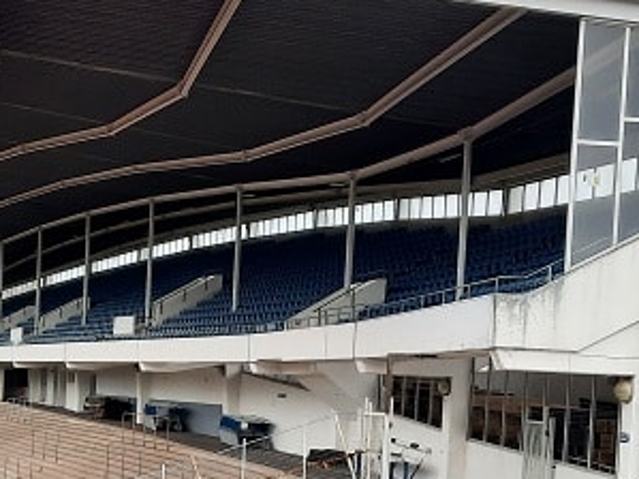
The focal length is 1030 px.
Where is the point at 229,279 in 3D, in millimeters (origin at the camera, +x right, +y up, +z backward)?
(-3421, -1489, -38691)

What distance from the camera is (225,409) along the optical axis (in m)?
31.9

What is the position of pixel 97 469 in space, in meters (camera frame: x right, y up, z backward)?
(-6.02, -6.21, -27.13)

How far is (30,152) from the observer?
30805 mm

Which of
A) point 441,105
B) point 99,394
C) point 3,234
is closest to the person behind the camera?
point 441,105

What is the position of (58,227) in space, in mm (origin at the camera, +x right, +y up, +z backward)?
(-12364, 584, -47849)

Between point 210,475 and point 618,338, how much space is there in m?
10.5

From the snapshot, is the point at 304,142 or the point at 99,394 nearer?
the point at 304,142

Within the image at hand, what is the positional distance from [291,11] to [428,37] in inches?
93.4

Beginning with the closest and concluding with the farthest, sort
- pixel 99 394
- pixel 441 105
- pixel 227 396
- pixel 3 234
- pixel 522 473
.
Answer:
pixel 522 473
pixel 441 105
pixel 227 396
pixel 99 394
pixel 3 234

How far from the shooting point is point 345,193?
113ft

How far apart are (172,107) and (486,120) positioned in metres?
7.06

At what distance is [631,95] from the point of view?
15.1 meters

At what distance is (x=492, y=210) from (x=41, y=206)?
19664 millimetres

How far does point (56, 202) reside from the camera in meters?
40.0

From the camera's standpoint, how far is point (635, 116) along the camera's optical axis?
15.1 m

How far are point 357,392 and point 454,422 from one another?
10.2 feet

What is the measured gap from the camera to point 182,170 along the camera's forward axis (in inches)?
1238

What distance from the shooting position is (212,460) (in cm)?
2369

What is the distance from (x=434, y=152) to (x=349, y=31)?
828 cm

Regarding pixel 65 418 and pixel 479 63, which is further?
pixel 65 418

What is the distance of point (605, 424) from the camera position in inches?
628
